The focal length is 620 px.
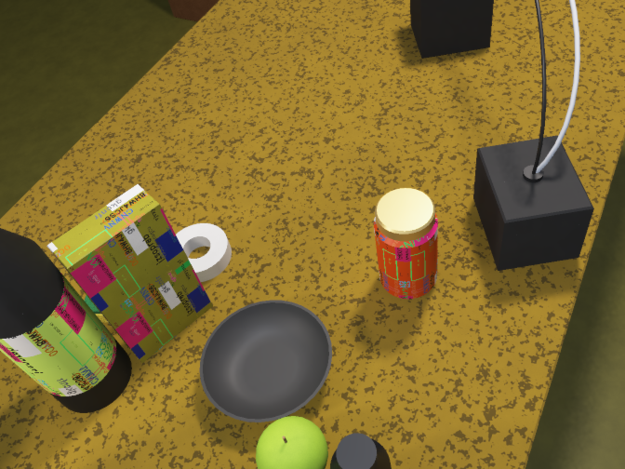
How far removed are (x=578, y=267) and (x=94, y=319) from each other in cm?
48.4

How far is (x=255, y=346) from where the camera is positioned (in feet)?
2.090

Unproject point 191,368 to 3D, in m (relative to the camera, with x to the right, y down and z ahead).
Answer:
(-0.122, 0.135, 0.638)

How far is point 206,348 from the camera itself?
61.8cm

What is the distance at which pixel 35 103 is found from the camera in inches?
83.22

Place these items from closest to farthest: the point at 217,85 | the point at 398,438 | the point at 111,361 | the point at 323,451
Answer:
the point at 323,451 < the point at 398,438 < the point at 111,361 < the point at 217,85

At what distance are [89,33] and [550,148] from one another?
2.114m

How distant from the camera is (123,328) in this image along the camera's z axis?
60.2 cm

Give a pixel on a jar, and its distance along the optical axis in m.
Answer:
(406,242), 0.572 m

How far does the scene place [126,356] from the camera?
641 mm

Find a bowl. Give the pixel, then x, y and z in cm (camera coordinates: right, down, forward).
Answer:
(265,361), at (-4.7, 12.7, 62.5)

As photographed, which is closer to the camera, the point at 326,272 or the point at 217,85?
the point at 326,272

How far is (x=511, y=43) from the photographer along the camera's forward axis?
34.93 inches

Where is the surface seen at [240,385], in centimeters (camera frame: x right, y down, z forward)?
(-7.0, 14.8, 61.3)

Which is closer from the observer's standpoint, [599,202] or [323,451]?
[323,451]

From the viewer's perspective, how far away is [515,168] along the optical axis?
2.053 feet

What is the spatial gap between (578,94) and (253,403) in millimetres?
571

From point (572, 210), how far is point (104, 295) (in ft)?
1.446

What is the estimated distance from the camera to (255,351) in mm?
634

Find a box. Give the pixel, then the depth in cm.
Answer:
[134, 272], 57.3 cm
